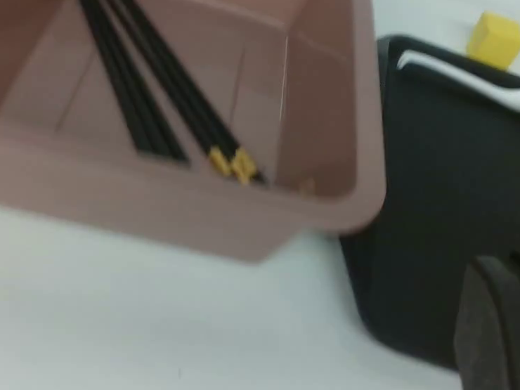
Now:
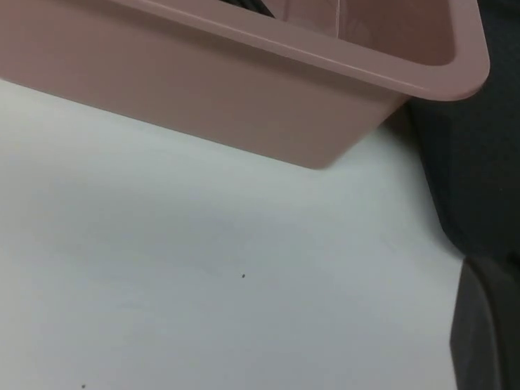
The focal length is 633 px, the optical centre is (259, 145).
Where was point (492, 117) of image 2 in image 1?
[417, 202]
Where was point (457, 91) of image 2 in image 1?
[354, 222]
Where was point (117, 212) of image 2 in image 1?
[71, 322]
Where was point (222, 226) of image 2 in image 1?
[164, 329]
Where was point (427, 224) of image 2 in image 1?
[350, 312]
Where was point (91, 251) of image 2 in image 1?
[48, 361]
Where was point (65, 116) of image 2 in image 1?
[28, 232]
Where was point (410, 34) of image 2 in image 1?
[330, 149]
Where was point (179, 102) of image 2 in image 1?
[126, 220]
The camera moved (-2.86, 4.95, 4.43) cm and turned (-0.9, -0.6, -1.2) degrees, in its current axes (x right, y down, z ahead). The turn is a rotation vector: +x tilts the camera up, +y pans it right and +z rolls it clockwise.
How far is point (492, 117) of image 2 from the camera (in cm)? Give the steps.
In image 1: (417, 202)
Lens distortion: small
Corrected for the turn = (417, 202) rotated by (0.9, 0.6, 1.2) degrees = (423, 195)
Disparity in y = 195 - 117 = 78 px
Pixels from centre = 195 - 145 = 50 px
Depth = (focal length * move down - pixels from centre * move ahead) / disparity = (633 * 4.95 - 50 * 4.43) / 78 = (3133.35 - 221.5) / 78 = 2911.85 / 78 = 37.3 cm
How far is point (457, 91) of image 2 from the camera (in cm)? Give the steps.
In image 1: (354, 222)
Lens distortion: small
Corrected for the turn = (354, 222) rotated by (0.9, 0.6, 1.2) degrees = (359, 214)
Disparity in y = 214 - 91 = 123 px
Pixels from centre = 214 - 145 = 69 px
Depth = (focal length * move down - pixels from centre * move ahead) / disparity = (633 * 4.95 - 69 * 4.43) / 123 = (3133.35 - 305.67) / 123 = 2827.68 / 123 = 23.0 cm
